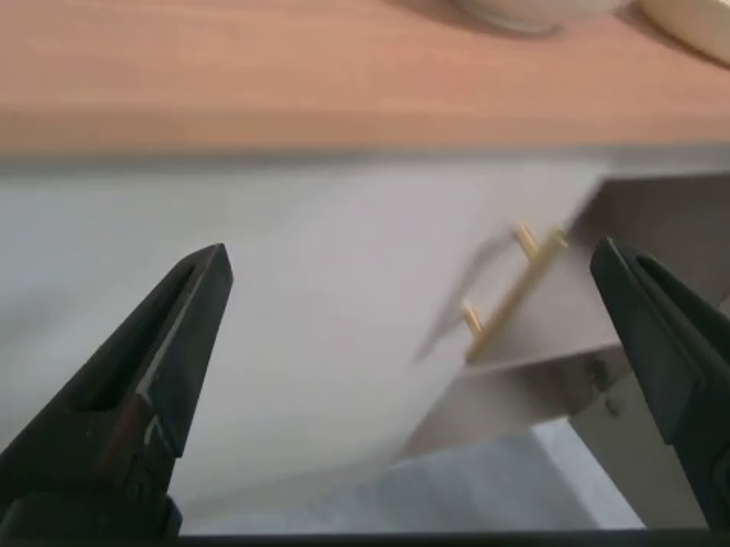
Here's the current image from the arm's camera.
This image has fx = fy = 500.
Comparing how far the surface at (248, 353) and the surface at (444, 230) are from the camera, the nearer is the surface at (444, 230).
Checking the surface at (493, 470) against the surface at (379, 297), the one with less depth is the surface at (379, 297).
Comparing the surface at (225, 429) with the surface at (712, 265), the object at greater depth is the surface at (712, 265).
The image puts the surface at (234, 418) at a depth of 43.0 cm.
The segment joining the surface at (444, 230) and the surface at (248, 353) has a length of 16.2 cm.
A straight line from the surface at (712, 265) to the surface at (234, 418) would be 59.8 cm long.
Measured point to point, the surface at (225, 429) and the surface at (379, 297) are 21.3 cm apart.
